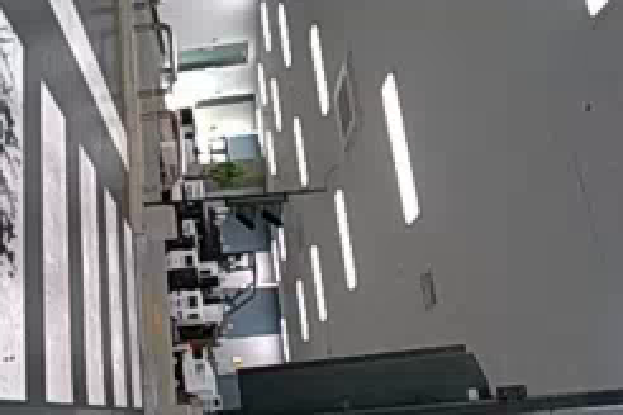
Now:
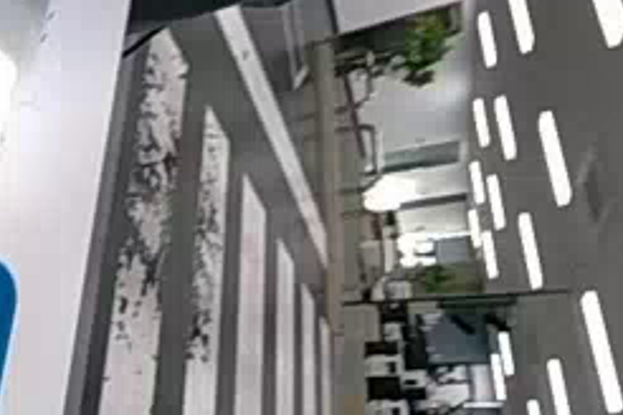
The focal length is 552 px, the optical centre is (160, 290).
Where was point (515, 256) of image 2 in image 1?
[290, 156]
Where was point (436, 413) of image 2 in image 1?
[227, 297]
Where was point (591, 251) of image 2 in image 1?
[342, 156]
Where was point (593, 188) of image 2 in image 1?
[345, 101]
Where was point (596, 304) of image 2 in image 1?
[342, 202]
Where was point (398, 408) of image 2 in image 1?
[195, 296]
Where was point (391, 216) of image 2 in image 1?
[187, 115]
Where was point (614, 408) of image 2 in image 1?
[352, 286]
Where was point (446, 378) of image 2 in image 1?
[235, 265]
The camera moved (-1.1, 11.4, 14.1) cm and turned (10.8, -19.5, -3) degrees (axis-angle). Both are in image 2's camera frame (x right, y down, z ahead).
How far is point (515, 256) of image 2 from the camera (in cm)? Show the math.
Same point in image 1: (290, 156)
Lens distortion: small
Without the rotation = (290, 156) rotated by (-10.8, 19.5, 3) degrees = (513, 264)
Disparity in y = 264 - 256 = 8 px, too small to triangulate
Estimated depth: about 740.5 cm
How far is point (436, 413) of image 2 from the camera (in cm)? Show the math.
Same point in image 1: (227, 297)
Lens distortion: small
Without the rotation = (227, 297) rotated by (-10.8, 19.5, 3) degrees = (435, 420)
Disparity in y = 420 - 413 = 7 px, too small to triangulate
Estimated depth: about 874.3 cm
